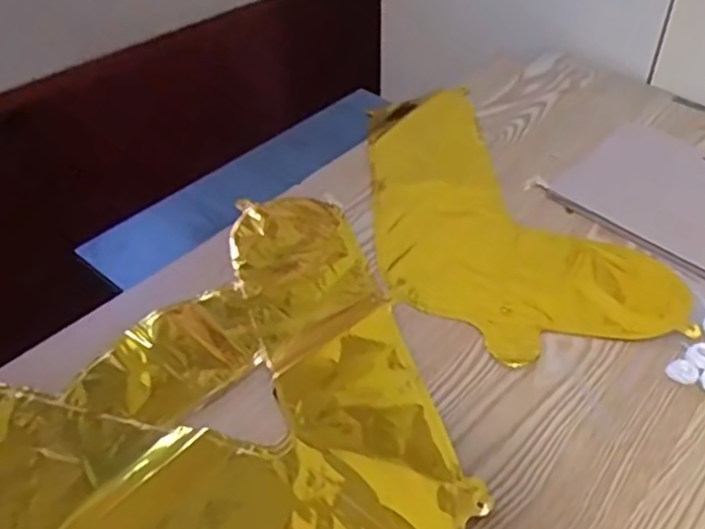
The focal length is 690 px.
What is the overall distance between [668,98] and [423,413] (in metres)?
0.533

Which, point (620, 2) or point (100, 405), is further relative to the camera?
point (620, 2)

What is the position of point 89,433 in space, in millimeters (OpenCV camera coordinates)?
(-179, 115, 474)

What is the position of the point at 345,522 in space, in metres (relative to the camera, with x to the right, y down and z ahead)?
(-0.004, 0.157, 0.422)

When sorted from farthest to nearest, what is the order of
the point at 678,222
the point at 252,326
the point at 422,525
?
1. the point at 678,222
2. the point at 252,326
3. the point at 422,525

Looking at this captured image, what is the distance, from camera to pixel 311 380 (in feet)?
1.635

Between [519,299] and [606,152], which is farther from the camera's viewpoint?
[606,152]

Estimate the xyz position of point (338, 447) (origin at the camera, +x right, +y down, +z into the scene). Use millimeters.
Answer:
(-9, 122, 460)

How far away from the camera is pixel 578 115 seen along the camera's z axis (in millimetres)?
766

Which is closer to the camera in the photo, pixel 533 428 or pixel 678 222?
pixel 533 428

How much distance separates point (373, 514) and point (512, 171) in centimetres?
39.2

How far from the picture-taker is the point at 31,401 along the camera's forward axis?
48.4 cm

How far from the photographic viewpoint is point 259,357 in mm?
512

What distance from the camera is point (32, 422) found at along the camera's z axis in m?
0.472

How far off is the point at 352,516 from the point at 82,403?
0.683ft

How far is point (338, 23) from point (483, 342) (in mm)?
803

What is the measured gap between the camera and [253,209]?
64.2cm

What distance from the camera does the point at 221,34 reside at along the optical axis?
3.359 ft

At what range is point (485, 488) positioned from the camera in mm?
438

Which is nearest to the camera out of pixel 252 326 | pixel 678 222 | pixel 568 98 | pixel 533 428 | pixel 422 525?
pixel 422 525

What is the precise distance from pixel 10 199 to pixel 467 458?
0.828 m

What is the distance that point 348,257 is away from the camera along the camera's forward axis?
1.957ft

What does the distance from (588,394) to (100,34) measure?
0.952 meters
